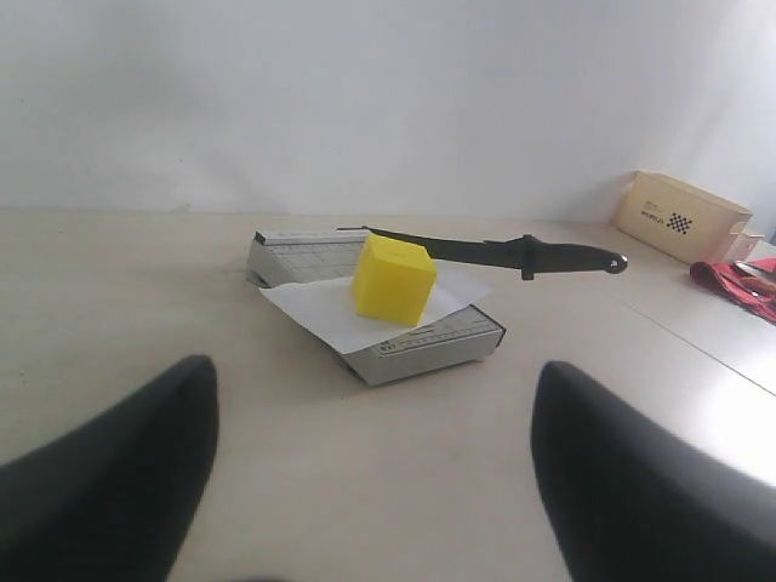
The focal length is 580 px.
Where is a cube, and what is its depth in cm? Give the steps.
Pixel: (394, 279)
Opposite edges: (384, 320), (404, 242)
Size in pixels = sqrt((404 - 384)^2 + (320 - 242)^2) = 81 px
Physical size: about 8.0 cm
Distance = focal length * physical size / size in pixels = 580 * 8.0 / 81 = 57.3 cm
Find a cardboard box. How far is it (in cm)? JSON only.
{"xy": [680, 215], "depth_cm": 136.0}
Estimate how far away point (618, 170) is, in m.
1.340
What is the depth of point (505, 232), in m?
1.068
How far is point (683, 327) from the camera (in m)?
0.894
